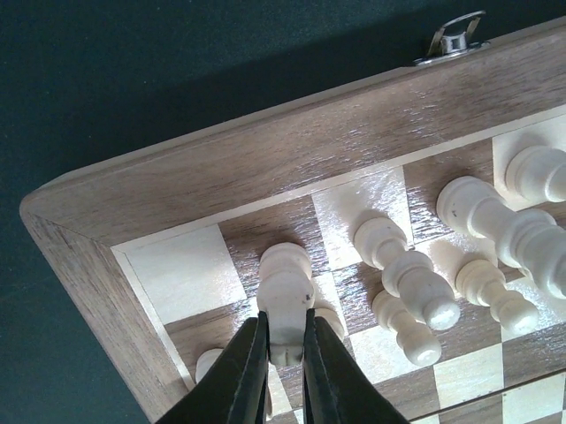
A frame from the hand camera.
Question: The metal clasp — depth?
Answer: 106 millimeters

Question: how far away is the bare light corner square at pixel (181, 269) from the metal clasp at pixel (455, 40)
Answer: 113 millimeters

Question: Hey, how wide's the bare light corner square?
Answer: 33 millimeters

